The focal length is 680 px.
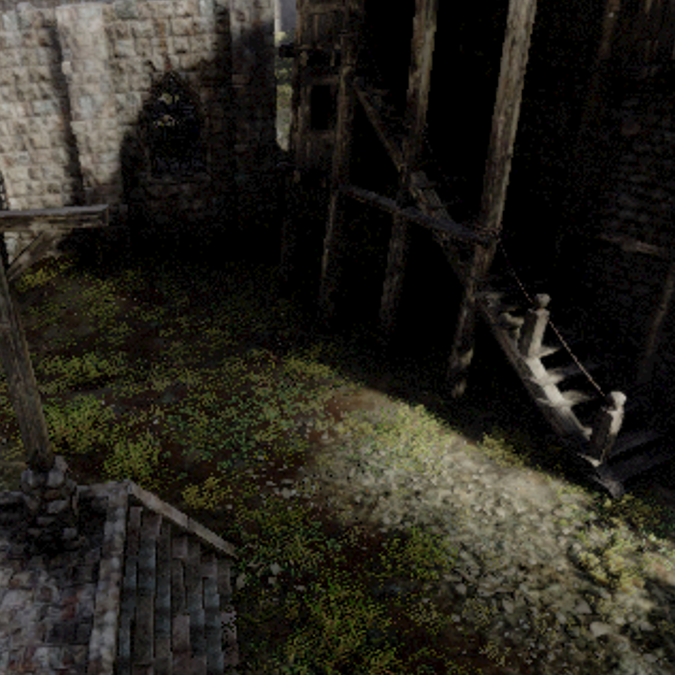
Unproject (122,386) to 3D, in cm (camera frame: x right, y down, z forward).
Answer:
(-534, 123, 1610)

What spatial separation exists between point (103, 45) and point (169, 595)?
17.0m

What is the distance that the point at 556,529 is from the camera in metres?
12.3

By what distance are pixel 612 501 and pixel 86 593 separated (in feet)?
30.7

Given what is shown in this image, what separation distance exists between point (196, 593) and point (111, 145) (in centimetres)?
1597

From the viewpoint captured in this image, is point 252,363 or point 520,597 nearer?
point 520,597

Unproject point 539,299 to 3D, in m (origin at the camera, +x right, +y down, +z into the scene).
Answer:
(3.57, -0.61, 13.48)

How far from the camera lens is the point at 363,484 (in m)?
13.1

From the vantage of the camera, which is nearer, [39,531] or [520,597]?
[39,531]

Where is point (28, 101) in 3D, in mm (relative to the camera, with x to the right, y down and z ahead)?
(-9570, -7226, 20451)

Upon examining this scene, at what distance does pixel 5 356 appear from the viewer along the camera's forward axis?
25.5 feet

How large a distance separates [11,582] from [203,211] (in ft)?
54.4

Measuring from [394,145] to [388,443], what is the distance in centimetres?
647

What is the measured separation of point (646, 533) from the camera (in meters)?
12.2

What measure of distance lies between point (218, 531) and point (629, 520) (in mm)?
7107

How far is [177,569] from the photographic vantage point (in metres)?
9.85

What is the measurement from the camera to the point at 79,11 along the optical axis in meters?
19.5

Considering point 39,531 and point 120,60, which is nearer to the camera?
point 39,531

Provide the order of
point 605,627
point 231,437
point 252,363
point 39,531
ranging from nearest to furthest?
point 39,531
point 605,627
point 231,437
point 252,363

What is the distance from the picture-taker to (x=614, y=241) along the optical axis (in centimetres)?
1447

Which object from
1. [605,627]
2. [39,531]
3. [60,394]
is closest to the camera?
[39,531]

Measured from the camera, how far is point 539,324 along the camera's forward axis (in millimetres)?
13685

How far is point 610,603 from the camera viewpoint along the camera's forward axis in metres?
10.8
